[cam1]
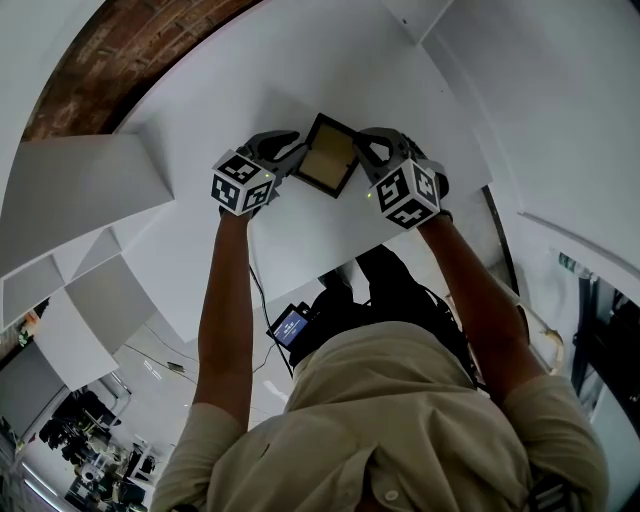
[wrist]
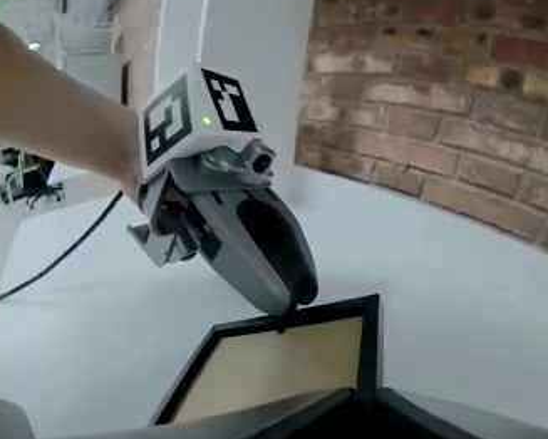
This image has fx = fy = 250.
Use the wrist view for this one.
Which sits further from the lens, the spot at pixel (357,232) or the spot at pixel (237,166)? the spot at pixel (357,232)
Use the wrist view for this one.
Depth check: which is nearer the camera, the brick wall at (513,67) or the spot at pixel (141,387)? the spot at pixel (141,387)
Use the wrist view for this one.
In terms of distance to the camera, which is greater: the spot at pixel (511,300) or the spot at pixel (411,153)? the spot at pixel (411,153)
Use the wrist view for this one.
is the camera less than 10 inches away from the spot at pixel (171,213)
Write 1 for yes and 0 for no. 1
